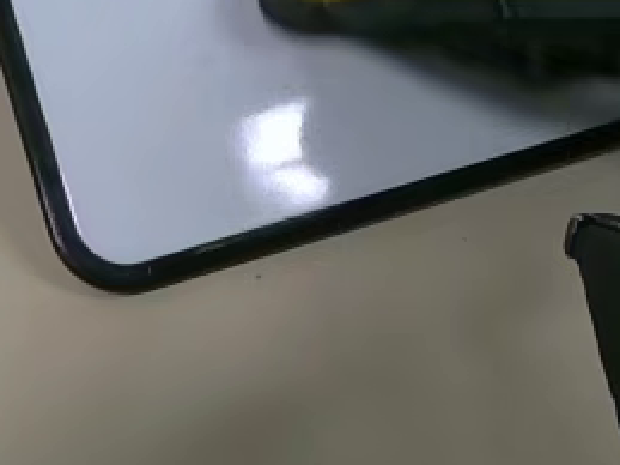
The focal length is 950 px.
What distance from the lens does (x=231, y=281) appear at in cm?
17.4

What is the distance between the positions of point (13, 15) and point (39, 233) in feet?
0.138

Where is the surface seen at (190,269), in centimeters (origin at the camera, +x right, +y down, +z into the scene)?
(-2.2, 0.7, 16.9)

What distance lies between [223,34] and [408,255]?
0.054m

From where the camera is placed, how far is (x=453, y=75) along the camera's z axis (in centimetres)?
18.8

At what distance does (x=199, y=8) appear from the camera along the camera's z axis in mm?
175

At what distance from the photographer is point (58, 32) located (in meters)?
0.167

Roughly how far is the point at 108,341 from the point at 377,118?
6.6cm

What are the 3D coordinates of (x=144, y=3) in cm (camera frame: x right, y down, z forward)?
(-3.1, -4.3, 17.3)

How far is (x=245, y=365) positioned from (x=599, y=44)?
0.078 m

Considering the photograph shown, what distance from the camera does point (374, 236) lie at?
7.24 inches

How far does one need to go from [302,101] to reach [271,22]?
1.6 centimetres

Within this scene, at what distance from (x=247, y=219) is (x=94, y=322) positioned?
3.3cm

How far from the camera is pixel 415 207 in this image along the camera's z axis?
7.30 inches

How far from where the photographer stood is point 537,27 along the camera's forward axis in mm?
155

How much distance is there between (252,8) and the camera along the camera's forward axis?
178mm

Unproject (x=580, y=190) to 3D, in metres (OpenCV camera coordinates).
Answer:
(0.053, -0.009, 0.195)

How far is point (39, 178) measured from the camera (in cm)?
16.5
